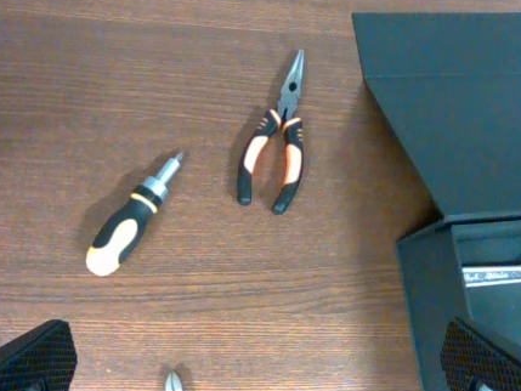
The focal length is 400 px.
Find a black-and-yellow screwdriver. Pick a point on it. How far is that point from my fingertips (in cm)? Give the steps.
Where the fingertips would meet: pixel (256, 340), depth: about 9.5 cm
Black-and-yellow screwdriver: pixel (118, 237), depth: about 29.5 cm
Forward = object depth - fingertip depth = 29.5 - 9.5 = 20.0 cm
Right of the fingertips: about -10.5 cm
Down from the fingertips: about -0.7 cm
Total distance = sqrt(forward^2 + right^2 + down^2) = sqrt(20.0^2 + (-10.5)^2 + (-0.7)^2) = 22.6 cm
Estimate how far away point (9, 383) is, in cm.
7.2
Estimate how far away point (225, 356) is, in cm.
30.9
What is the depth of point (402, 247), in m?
0.338
